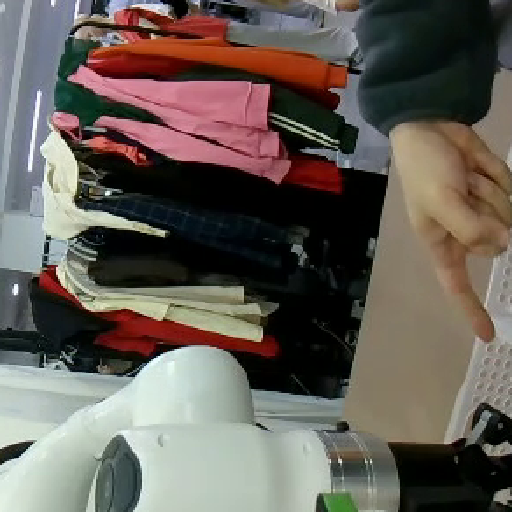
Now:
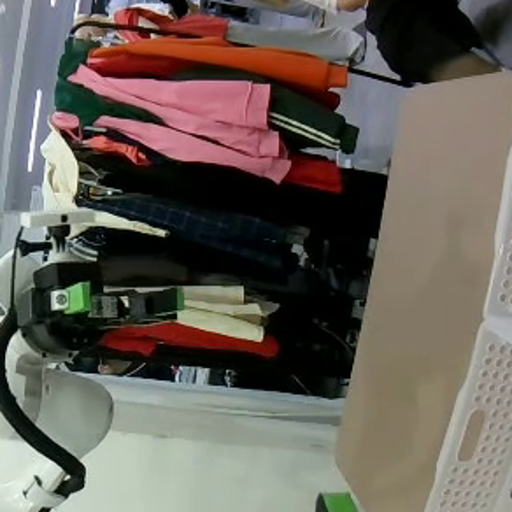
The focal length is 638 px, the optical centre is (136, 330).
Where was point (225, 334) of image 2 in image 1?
[224, 333]
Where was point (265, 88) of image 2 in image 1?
[265, 88]
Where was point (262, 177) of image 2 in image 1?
[261, 178]
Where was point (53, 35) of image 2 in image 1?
[53, 36]
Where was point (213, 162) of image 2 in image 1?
[211, 162]
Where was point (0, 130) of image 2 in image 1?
[0, 130]
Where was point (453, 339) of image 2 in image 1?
[452, 339]
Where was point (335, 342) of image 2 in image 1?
[335, 342]
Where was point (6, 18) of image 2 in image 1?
[6, 17]
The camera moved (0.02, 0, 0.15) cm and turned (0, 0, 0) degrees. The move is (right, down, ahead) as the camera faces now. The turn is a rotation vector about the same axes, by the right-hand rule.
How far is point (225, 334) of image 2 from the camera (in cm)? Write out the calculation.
In image 1: (224, 333)
Lens distortion: small
Corrected for the turn = (224, 333) rotated by (0, 0, 0) degrees = (224, 333)
Shift in x = 224 - 225 = -1 px, too small to triangulate
Estimated depth ≈ 201.9 cm
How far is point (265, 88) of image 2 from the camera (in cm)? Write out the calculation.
In image 1: (265, 88)
Lens distortion: too large to triangulate
Estimated depth ≈ 161.2 cm
